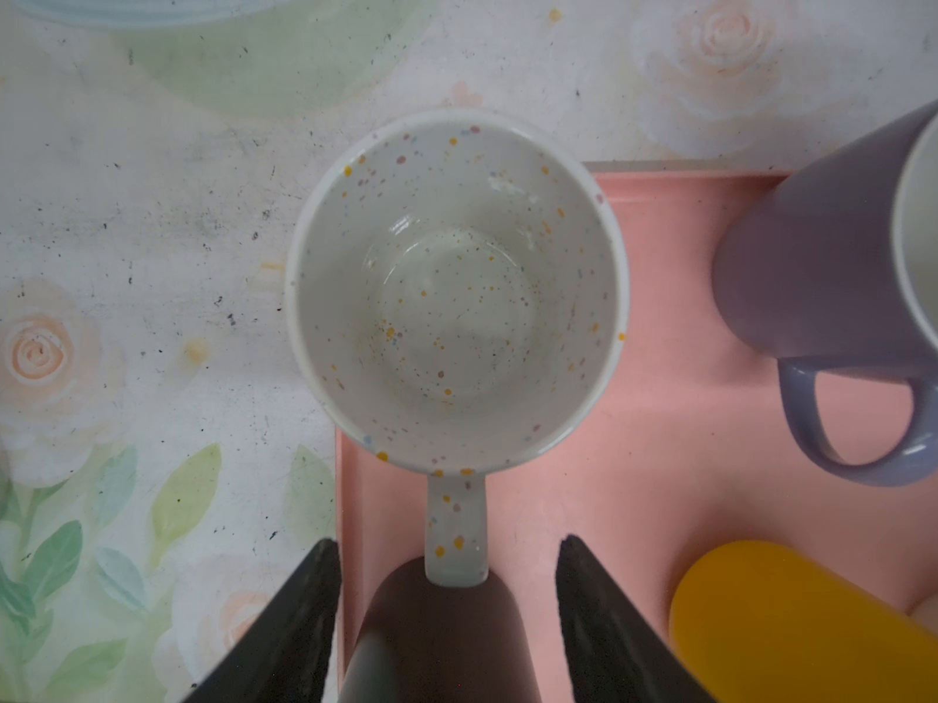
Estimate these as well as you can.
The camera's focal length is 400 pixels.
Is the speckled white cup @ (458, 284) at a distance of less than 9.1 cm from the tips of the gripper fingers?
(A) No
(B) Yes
A
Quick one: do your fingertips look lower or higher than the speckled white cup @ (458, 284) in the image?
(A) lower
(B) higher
A
